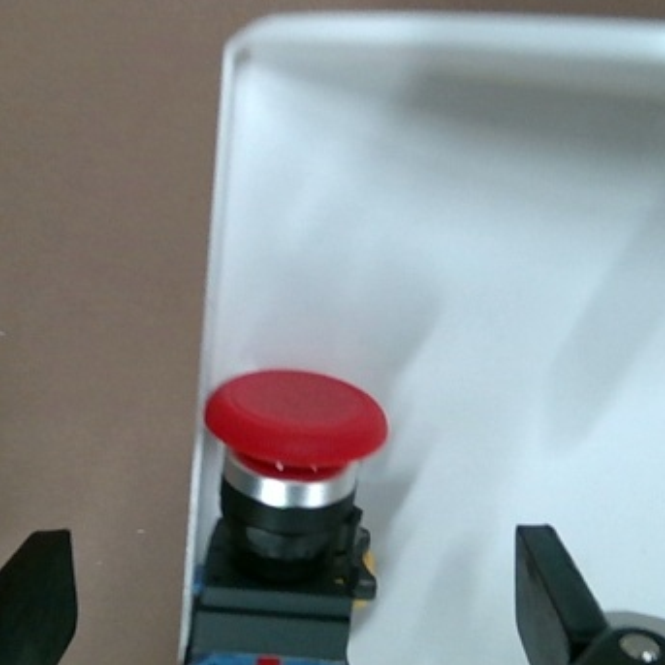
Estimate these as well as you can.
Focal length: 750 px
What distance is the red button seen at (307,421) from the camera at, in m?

0.153 m

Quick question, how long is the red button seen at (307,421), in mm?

37 mm

